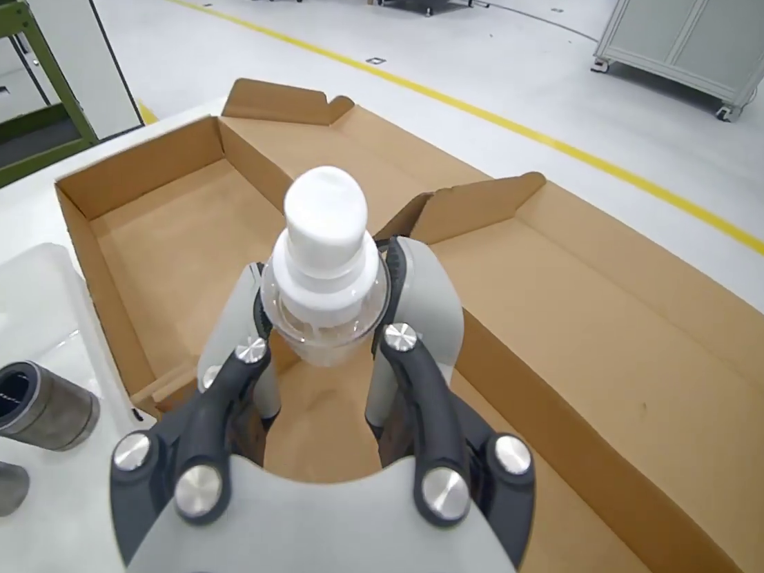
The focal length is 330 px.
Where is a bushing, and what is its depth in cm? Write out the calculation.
Location: (36, 404)
Opposite edges: (26, 444), (48, 370)
Apparent size = √((48 - 26)² + (444 - 370)²) = 77 px
Physical size ≈ 5.5 cm
Distance = focal length · physical size / apparent size = 330 · 5.5 / 77 = 23.6 cm
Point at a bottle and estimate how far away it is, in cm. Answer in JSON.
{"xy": [326, 244], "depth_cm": 7.3}
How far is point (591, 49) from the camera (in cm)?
261.2
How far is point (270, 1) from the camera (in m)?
3.703
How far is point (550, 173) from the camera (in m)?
1.434
